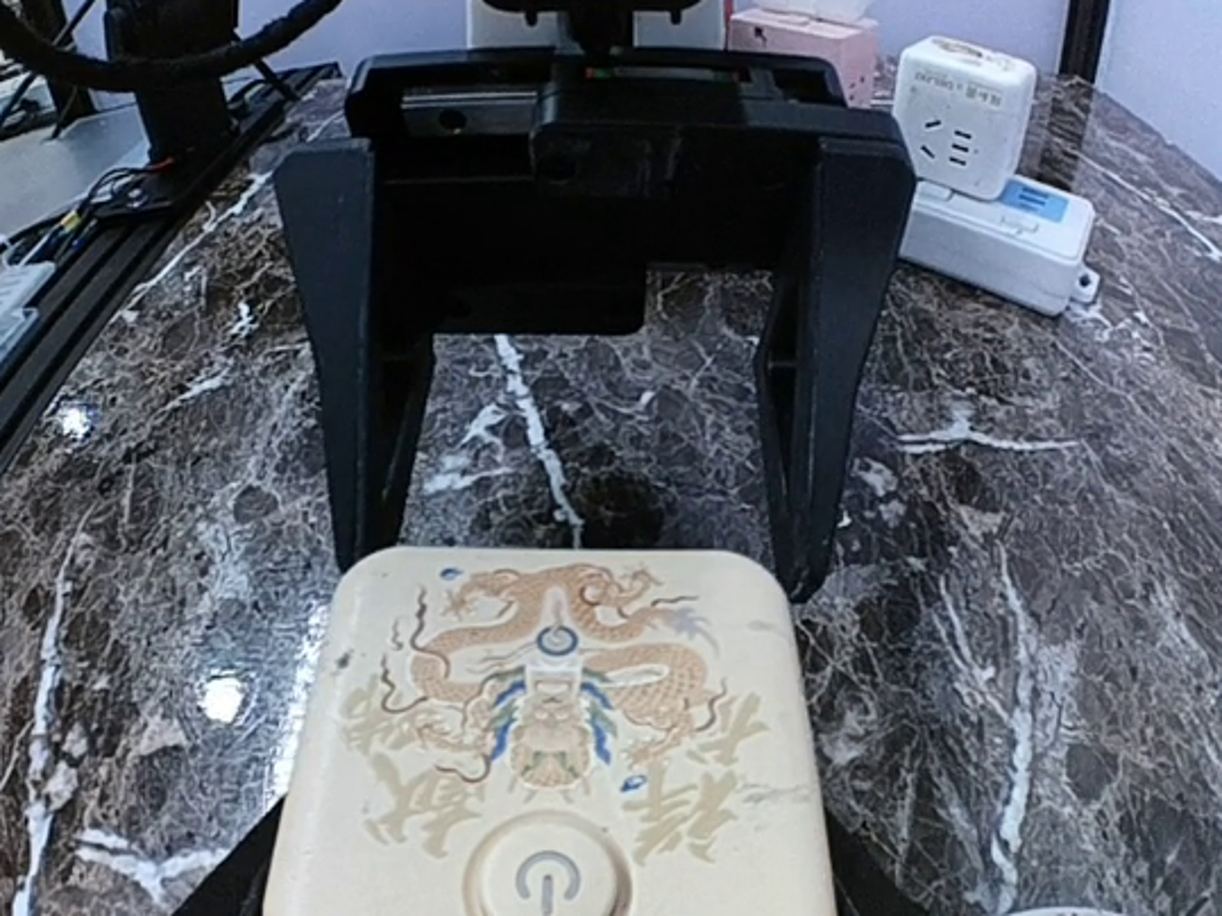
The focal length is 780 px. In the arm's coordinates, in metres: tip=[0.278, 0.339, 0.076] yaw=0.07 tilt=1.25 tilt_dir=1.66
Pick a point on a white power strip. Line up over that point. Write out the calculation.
White power strip: pixel (1014, 246)
Where the gripper would land: (550, 834)
Gap right in the image ~ 0.191 m
Gap up in the image ~ 0.223 m
Image right, in the arm's axes = (cos(yaw), sin(yaw)) = (cos(0.07), sin(0.07)) = (0.998, 0.070)
Image up, in the arm's axes = (-sin(yaw), cos(yaw)) = (-0.070, 0.998)
Move = gap right * image right + gap up * image up = 0.191 * (0.998, 0.070) + 0.223 * (-0.070, 0.998) = (0.175, 0.236) m
Goal = tip + move = (0.278, 0.339) + (0.175, 0.236) = (0.453, 0.575) m
Distance to move = sqrt(0.175**2 + 0.236**2) = 0.294 m
Lined up to begin with (within 0.02 m)? 0.294 >= 0.02, so no
